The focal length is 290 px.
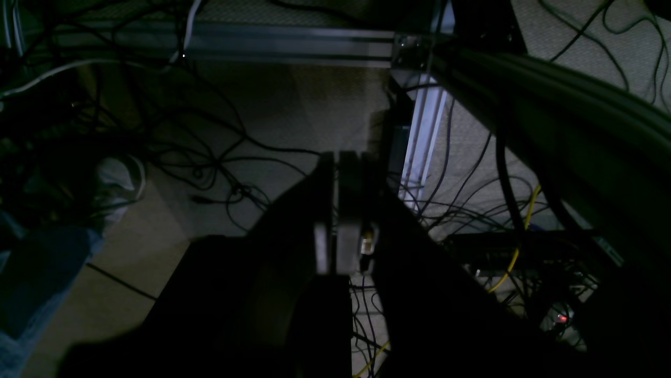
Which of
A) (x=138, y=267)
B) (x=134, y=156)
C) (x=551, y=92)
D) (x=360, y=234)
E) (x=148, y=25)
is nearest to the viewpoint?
(x=360, y=234)

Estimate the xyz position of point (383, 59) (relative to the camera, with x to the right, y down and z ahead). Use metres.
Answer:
(0.079, -0.246, 0.528)

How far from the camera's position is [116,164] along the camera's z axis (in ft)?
2.31

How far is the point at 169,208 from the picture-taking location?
0.83 m

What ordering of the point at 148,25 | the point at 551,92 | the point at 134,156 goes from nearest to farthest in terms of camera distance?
1. the point at 551,92
2. the point at 148,25
3. the point at 134,156

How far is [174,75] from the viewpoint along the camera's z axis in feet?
2.01

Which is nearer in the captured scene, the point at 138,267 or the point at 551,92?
the point at 551,92

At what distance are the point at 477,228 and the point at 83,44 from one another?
3.439 feet

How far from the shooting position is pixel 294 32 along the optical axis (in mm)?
505

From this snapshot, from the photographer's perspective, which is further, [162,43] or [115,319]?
[115,319]

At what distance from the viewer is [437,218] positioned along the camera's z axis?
858mm

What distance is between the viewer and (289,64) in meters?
0.60

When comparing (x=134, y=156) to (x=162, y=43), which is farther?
(x=134, y=156)

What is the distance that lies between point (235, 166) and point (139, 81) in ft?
0.90

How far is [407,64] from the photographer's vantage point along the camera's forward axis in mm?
514

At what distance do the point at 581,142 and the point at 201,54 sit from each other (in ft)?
1.91

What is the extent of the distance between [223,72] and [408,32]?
0.39m

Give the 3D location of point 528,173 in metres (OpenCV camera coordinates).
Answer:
(0.517, -0.050, 0.780)

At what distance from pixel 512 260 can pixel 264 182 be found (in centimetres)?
77.9

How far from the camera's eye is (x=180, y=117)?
67.0 centimetres

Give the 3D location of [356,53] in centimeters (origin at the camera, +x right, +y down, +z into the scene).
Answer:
(2.8, -25.4, 52.2)

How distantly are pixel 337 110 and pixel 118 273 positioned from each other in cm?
98.2

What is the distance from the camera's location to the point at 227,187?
77.7 cm
